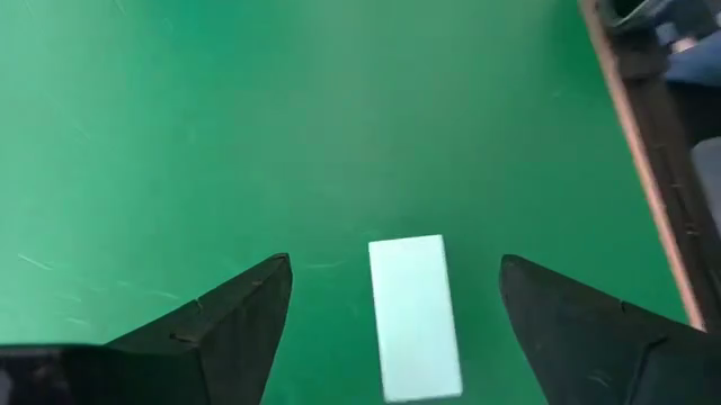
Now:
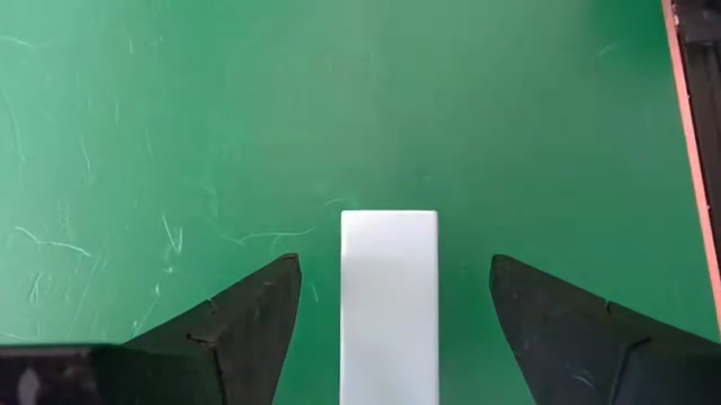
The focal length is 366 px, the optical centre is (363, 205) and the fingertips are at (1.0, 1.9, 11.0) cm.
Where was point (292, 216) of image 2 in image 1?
[327, 252]
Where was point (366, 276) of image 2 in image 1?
[393, 293]
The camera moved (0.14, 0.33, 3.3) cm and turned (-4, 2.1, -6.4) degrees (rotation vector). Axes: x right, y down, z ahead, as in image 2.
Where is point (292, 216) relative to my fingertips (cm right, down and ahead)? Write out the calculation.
Match in image 1: (327, 252)
Lens distortion: small
Without the rotation = (327, 252) rotated by (4, -2.1, 6.4) degrees = (310, 221)
Shift in x = 310 - 292 = 18 px
Pixels from centre = 310 - 363 = -53 px
Depth = (focal length * move right - pixels from centre * move ahead) / shift = (366 * 0.14 - (-53) * 3.3) / 18 = (51.24 - (-174.9)) / 18 = 226.14 / 18 = 12.6 cm
Right of the camera = (x - centre x) * depth / focal length = (292 - 363) * 12.6 / 366 = -2.4 cm
Down from the camera = (y - centre y) * depth / focal length = (216 - 205) * 12.6 / 366 = 0.4 cm
From the fingertips = (right, down, depth) - fingertips = (-2.4, 0.4, 12.6) - (1.0, 1.9, 11.0) = (-3.4, -1.5, 1.6) cm
Is that point where the fingertips would close? no
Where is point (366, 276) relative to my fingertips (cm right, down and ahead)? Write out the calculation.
Match in image 1: (393, 293)
Lens distortion: small
Without the rotation = (393, 293) rotated by (4, -2.1, 6.4) degrees = (371, 268)
Shift in y = 268 - 276 = -8 px, too small to triangulate
Depth by eye ~ 9.4 cm
Right of the camera = (x - centre x) * depth / focal length = (366 - 363) * 9.4 / 366 = 0.1 cm
Down from the camera = (y - centre y) * depth / focal length = (276 - 205) * 9.4 / 366 = 1.8 cm
From the fingertips = (right, down, depth) - fingertips = (0.1, 1.8, 9.4) - (1.0, 1.9, 11.0) = (-0.9, -0.1, -1.6) cm
Is that point where the fingertips would close? yes
